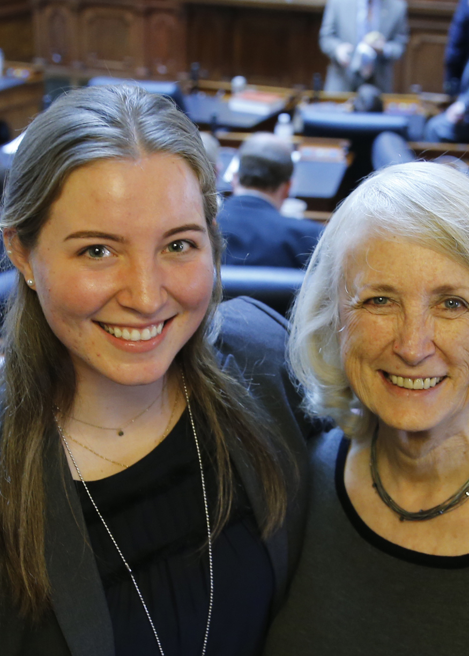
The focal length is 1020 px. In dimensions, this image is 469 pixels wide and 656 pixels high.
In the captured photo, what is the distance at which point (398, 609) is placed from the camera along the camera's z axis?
46.7 inches

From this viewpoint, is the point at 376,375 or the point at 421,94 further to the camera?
the point at 421,94

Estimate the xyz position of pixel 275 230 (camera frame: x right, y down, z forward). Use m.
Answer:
(0.14, -0.33, 3.51)

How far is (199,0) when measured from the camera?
31.3 ft

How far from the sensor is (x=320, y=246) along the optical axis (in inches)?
52.2

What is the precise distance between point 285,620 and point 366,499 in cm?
18

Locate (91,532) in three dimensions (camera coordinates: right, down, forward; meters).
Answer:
(-0.17, 0.24, 1.18)

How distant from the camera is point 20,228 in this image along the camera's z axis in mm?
1115

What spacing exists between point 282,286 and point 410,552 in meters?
1.50

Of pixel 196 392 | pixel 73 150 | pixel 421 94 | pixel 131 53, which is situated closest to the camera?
pixel 73 150

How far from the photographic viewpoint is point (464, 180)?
1216 mm

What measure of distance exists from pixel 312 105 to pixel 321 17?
125 inches

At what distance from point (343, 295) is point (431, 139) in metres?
5.01

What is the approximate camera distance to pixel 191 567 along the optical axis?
47.3 inches

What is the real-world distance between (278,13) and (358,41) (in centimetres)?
252

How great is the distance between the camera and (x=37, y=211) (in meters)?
1.09

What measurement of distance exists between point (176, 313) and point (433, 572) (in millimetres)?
427

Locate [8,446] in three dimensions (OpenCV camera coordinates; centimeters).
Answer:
(-25, 13, 115)

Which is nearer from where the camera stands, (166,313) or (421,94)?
(166,313)

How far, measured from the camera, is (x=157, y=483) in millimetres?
1222

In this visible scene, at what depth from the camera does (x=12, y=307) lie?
3.97 ft

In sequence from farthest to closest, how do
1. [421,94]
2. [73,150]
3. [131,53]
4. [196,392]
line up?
[131,53]
[421,94]
[196,392]
[73,150]

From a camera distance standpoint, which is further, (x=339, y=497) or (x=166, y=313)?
(x=339, y=497)
